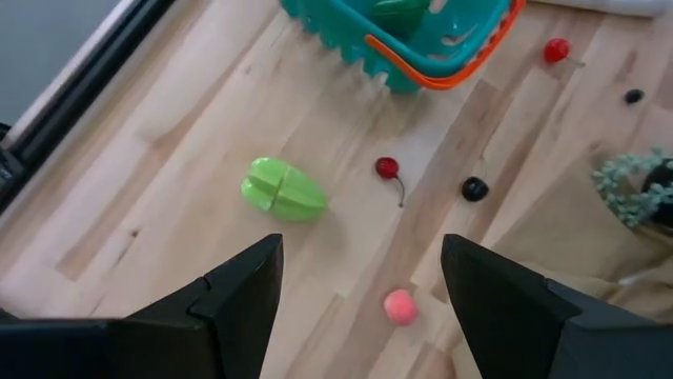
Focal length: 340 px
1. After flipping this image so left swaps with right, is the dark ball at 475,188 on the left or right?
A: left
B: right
A
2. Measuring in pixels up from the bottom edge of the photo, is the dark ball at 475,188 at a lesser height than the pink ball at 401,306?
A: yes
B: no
B
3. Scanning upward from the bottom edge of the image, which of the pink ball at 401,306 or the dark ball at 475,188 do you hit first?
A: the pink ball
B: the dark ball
A
